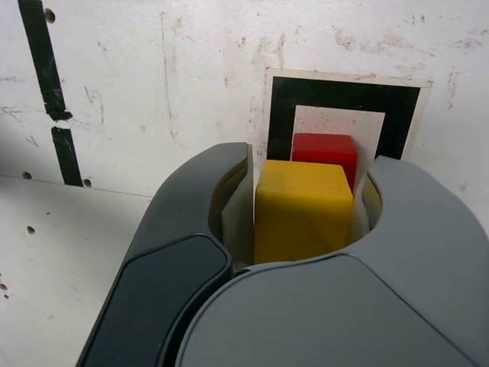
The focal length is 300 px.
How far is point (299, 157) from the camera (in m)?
0.185
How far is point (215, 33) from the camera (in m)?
0.201
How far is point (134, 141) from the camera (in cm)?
24.7
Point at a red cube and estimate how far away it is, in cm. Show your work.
Location: (313, 148)
Opposite edges: (291, 156), (356, 164)
Span in the image = sqrt((356 - 291)**2 + (164 - 156)**2) = 65 px
Actual span ~ 3.9 cm
Depth = focal length * actual span / span in the image = 300 * 3.9 / 65 = 18.0 cm
